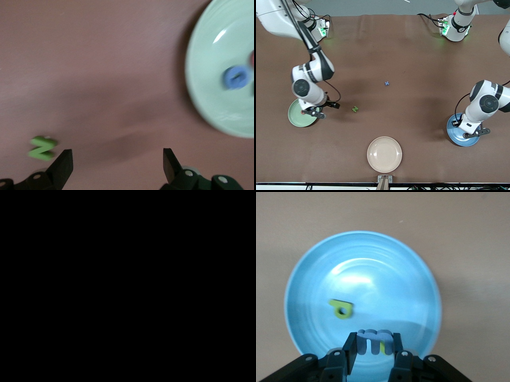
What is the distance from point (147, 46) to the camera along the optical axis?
0.201 m

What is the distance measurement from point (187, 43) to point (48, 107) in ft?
0.680

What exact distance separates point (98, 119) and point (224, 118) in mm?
176

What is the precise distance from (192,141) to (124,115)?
0.109 meters

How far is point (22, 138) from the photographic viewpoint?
0.732 ft

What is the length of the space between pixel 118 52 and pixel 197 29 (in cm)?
9.8

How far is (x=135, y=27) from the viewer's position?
0.643 ft

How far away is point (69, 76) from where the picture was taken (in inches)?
8.12

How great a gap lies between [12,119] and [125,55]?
0.185 metres

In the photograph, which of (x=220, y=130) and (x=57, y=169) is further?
(x=220, y=130)

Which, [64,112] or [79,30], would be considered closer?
[79,30]

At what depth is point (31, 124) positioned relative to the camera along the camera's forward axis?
0.219 meters

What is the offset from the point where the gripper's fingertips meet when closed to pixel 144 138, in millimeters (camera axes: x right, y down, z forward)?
(35, 4, 62)

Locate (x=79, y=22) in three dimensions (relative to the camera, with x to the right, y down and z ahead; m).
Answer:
(-0.061, -0.093, 0.193)

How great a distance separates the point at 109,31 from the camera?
0.644ft

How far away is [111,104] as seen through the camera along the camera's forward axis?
0.705ft

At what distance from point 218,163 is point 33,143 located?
10.92 inches

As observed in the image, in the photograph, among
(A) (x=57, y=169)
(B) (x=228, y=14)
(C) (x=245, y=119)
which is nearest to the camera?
(A) (x=57, y=169)

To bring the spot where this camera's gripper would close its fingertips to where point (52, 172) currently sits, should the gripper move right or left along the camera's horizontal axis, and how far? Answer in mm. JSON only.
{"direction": "left", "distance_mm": 45}

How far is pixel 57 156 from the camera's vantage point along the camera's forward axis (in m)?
0.229

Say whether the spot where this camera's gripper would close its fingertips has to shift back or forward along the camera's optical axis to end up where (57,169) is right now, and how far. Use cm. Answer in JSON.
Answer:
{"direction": "back", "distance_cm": 4.7}

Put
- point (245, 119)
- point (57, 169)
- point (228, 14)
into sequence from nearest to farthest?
1. point (57, 169)
2. point (228, 14)
3. point (245, 119)

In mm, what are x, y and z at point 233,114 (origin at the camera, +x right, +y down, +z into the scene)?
(148, 27, 213)

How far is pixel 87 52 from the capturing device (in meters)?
0.201

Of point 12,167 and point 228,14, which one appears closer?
point 228,14

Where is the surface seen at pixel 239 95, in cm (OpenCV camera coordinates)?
(15.6, 0.0, 21.2)

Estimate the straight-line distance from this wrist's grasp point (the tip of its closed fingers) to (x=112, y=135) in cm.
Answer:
6.2
